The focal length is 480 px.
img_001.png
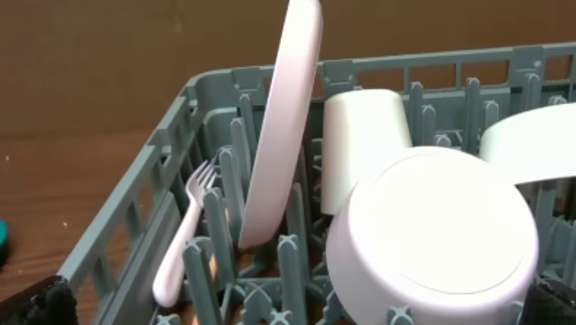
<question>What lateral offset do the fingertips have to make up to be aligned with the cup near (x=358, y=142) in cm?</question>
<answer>right 3.8 cm</answer>
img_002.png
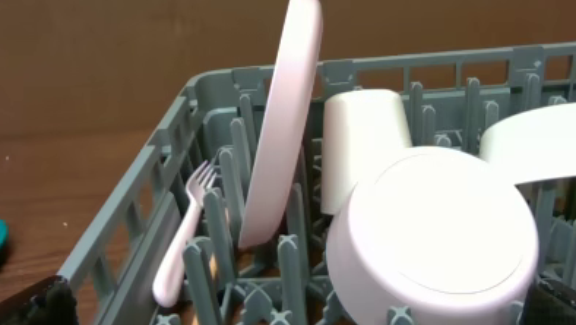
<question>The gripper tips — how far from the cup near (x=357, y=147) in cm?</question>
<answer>22.9 cm</answer>
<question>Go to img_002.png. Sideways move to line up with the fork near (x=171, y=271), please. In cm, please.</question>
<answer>left 9.0 cm</answer>
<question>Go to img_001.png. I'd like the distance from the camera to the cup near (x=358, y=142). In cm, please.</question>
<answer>32.1 cm</answer>
